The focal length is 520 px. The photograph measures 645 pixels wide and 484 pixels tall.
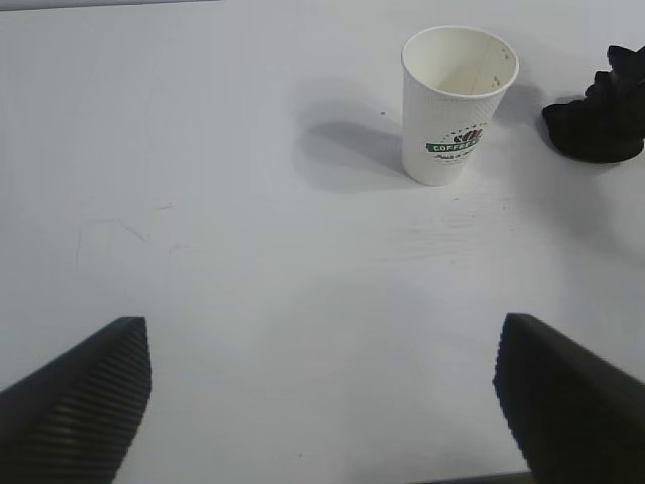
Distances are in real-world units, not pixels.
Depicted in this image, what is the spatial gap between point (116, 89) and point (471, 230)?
1.251 ft

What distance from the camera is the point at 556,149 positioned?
49.7cm

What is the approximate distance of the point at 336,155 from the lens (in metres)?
0.488

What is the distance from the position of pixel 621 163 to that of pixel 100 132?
0.490 metres

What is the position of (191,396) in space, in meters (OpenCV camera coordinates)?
(-0.092, 0.113, 0.351)

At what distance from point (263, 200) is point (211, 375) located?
160 millimetres

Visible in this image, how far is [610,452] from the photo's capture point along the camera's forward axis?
8.2 centimetres

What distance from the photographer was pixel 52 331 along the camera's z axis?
37.7 cm

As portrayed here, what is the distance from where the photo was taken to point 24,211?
0.443 metres

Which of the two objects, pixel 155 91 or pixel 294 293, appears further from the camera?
pixel 155 91

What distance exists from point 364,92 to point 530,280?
25.7 centimetres

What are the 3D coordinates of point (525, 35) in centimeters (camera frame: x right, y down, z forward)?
(22.7, -22.1, 60.3)

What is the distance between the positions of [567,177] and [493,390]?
0.729 feet

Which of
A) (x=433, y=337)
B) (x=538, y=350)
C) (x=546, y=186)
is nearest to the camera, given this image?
(x=538, y=350)

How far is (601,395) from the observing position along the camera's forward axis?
0.085 meters

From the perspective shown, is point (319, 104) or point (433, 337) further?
point (319, 104)

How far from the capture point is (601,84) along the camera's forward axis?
1.563 ft

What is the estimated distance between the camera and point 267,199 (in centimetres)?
45.5

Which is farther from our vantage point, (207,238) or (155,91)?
(155,91)

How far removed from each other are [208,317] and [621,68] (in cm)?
39.4

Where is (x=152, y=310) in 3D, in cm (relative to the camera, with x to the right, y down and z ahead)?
(-13.1, 6.1, 38.8)

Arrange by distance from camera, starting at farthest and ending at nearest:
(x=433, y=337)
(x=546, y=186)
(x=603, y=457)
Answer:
(x=546, y=186) > (x=433, y=337) > (x=603, y=457)

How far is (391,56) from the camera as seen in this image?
1.893 ft
